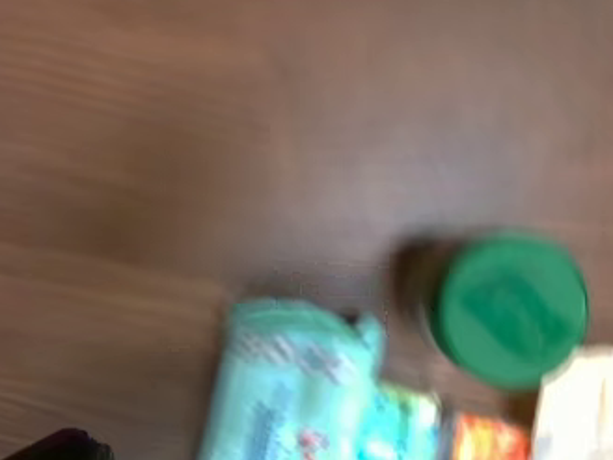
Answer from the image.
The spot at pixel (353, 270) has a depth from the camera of 32.4 cm.
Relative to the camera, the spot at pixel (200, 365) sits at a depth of 32.0 cm.
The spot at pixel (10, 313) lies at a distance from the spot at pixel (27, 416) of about 5.1 cm.
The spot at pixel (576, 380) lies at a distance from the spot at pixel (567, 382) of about 0.6 cm.
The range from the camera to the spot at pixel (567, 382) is 28.5 cm.
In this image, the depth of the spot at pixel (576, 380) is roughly 28.7 cm.
